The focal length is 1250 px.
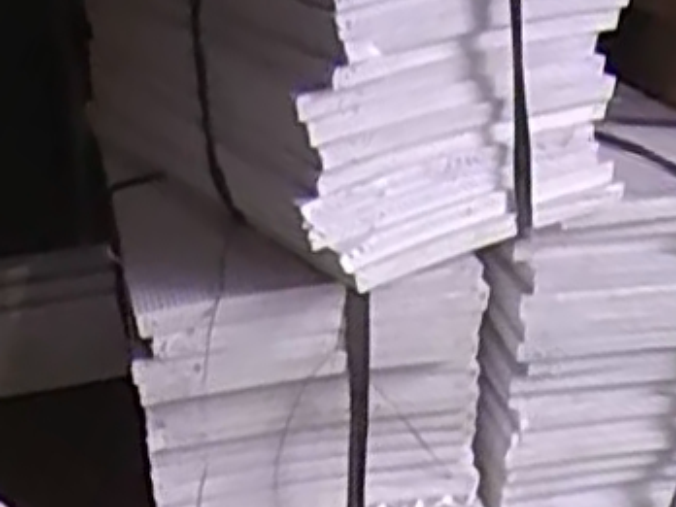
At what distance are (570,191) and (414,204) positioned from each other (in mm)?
86

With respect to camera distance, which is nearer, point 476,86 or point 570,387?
point 476,86

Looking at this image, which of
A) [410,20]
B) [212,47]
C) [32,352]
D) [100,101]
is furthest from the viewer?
[32,352]

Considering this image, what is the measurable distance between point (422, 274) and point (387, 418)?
0.08 metres

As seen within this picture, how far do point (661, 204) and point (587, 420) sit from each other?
0.396 ft

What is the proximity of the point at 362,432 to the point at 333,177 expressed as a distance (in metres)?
0.14

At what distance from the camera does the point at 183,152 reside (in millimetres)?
655

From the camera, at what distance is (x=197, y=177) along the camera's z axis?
2.124ft

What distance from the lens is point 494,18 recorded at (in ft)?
1.79

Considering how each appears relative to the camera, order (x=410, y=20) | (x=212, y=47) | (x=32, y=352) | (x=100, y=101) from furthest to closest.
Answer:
(x=32, y=352) > (x=100, y=101) > (x=212, y=47) > (x=410, y=20)

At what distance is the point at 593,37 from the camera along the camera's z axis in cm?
58.0

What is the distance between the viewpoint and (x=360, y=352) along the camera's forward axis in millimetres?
580

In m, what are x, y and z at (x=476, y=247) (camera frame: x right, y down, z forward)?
(0.064, -0.003, 0.574)

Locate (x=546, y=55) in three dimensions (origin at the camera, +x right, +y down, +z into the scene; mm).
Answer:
(97, -92, 574)

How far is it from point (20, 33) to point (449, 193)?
348mm

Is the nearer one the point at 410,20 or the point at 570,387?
the point at 410,20

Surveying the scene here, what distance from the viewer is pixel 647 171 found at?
2.146ft

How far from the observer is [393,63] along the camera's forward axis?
0.53m

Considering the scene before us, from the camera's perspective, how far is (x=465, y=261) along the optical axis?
574 mm

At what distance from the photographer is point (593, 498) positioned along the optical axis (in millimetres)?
686

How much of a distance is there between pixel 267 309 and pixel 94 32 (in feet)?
0.89

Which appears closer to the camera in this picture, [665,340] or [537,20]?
[537,20]

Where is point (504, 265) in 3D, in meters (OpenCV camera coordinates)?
(0.086, 0.006, 0.651)
